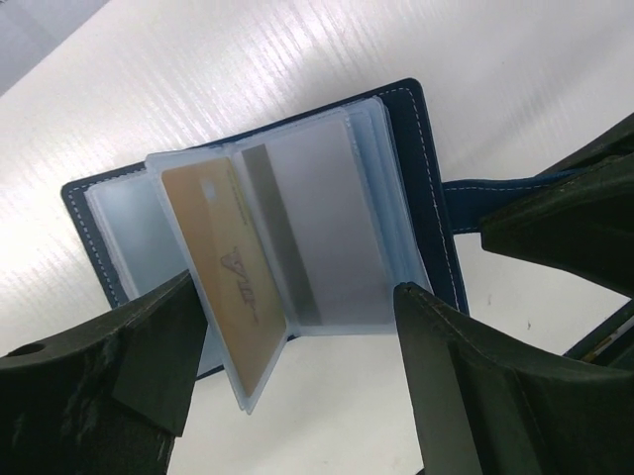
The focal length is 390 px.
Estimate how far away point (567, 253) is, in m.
0.125
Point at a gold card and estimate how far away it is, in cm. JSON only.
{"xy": [203, 190], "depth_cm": 14.1}
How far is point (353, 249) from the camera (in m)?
0.157
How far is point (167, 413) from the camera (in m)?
0.117
